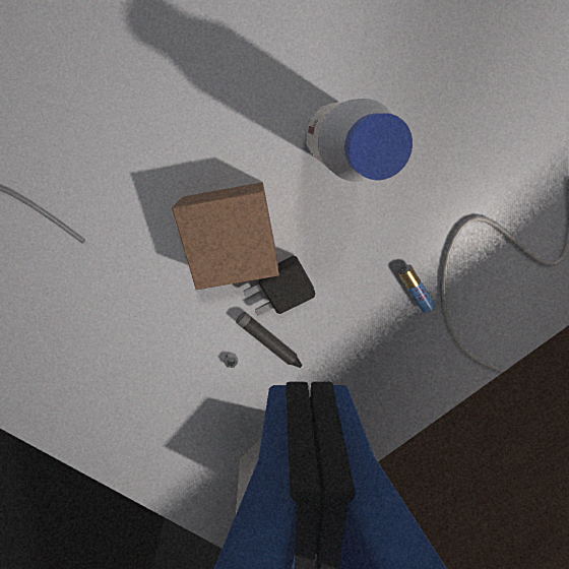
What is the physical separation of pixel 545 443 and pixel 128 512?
2.477 feet

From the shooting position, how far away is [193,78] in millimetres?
294

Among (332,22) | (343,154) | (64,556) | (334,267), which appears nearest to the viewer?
(343,154)

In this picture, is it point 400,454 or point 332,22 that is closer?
point 332,22

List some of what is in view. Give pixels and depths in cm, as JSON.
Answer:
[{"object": "battery", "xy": [417, 289], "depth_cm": 35.9}, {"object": "marker", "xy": [268, 339], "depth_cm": 37.5}, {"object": "box", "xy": [227, 236], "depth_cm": 30.0}, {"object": "nut", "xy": [231, 364], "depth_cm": 39.5}, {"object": "charger", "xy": [283, 288], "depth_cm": 34.3}, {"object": "bottle", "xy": [365, 141], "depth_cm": 18.0}]

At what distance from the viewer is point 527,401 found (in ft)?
2.206

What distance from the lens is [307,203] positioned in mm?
336

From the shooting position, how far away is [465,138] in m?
0.320

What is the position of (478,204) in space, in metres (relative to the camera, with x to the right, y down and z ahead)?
(0.173, -0.071, 0.343)

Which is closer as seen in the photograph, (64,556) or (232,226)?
(232,226)

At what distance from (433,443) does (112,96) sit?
77.9 centimetres

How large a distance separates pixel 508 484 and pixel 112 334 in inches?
24.93

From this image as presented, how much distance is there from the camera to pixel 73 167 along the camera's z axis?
316 mm

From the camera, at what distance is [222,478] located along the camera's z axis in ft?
1.531

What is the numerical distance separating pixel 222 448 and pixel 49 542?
0.417 meters

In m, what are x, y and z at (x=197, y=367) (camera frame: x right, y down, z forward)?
(-0.091, 0.086, 0.400)

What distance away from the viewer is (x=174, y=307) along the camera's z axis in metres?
0.371

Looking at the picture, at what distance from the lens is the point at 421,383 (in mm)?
421
